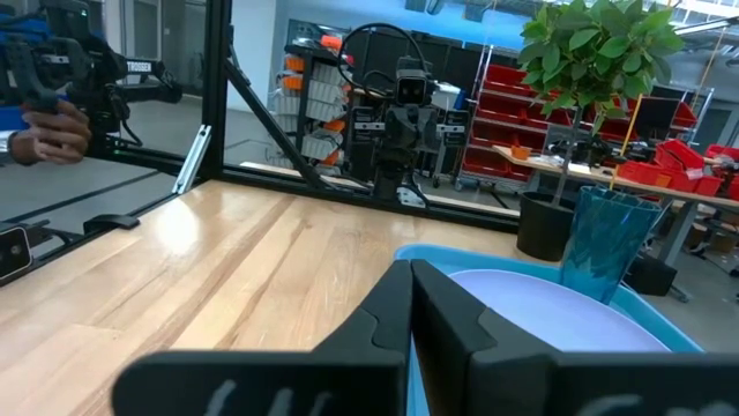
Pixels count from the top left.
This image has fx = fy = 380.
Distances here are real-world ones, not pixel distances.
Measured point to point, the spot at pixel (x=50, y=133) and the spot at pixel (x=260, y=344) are 40.6 cm apart.
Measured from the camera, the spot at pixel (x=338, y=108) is 251.6 cm away.
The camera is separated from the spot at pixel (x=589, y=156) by 232.6 cm.
